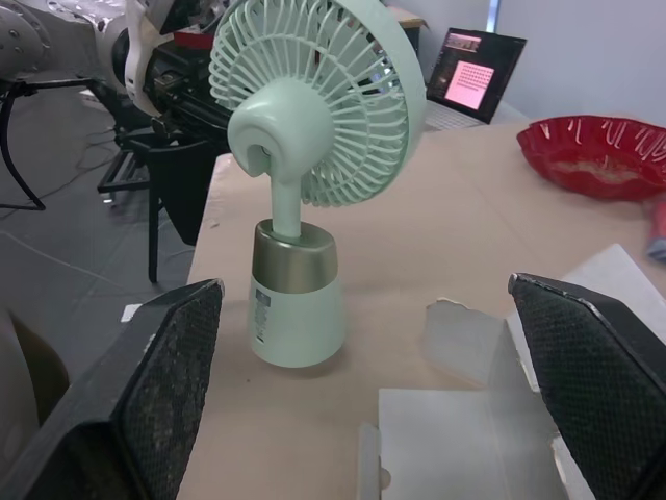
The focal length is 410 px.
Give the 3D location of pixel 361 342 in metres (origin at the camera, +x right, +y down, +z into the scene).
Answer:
(0.023, 0.080, 0.358)

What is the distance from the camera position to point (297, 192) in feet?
0.836

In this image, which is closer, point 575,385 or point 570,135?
point 575,385

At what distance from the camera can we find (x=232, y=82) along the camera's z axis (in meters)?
0.256

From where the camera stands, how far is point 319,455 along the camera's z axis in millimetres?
280

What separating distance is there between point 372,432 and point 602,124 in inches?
23.69

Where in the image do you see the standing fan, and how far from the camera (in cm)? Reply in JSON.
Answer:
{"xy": [286, 203], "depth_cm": 25.6}

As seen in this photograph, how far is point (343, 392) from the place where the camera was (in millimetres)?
320

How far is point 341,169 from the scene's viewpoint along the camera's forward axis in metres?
0.258

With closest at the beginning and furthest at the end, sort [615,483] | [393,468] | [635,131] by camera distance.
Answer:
[615,483] < [393,468] < [635,131]

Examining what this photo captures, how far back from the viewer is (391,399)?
312mm

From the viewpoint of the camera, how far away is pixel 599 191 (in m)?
0.507

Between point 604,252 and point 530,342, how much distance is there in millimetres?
179

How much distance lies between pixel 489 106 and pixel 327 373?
90.1 centimetres

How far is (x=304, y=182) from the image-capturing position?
27.6cm

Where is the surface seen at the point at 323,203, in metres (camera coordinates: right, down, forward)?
(-0.009, -0.033, 0.281)

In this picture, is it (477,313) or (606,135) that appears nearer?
(477,313)

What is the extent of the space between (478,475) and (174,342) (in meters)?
0.261
